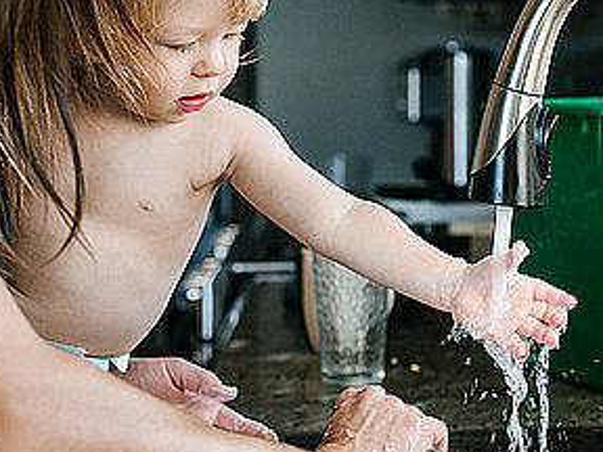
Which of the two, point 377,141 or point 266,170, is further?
point 377,141

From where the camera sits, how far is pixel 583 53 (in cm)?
301

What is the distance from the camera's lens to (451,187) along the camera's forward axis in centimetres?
292

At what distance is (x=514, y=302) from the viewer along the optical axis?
3.35 ft

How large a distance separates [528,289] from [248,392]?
422 millimetres

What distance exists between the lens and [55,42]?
0.95m

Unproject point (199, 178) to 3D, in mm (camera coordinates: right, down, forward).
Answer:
(-103, -48, 1192)

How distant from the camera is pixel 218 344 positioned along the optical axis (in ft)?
5.40

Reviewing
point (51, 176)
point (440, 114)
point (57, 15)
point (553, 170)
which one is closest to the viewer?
point (57, 15)

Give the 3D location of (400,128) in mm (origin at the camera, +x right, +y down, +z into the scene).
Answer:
(274, -268, 3218)

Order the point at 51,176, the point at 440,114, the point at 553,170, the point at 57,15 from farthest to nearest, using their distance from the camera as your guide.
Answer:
the point at 440,114 > the point at 553,170 > the point at 51,176 > the point at 57,15

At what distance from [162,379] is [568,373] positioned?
1.56 ft

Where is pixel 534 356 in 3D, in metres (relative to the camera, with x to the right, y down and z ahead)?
(0.27, 0.15, 1.36)

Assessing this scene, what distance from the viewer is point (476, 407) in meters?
1.25

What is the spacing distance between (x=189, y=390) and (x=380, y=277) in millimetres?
222

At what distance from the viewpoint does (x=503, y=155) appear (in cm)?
78

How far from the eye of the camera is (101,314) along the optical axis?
117 cm

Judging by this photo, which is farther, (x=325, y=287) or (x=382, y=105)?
(x=382, y=105)

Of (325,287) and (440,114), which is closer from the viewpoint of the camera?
(325,287)

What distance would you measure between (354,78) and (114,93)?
85.0 inches

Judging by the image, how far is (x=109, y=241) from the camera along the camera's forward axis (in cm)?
116

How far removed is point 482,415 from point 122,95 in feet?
1.62

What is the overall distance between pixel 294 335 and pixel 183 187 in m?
0.49
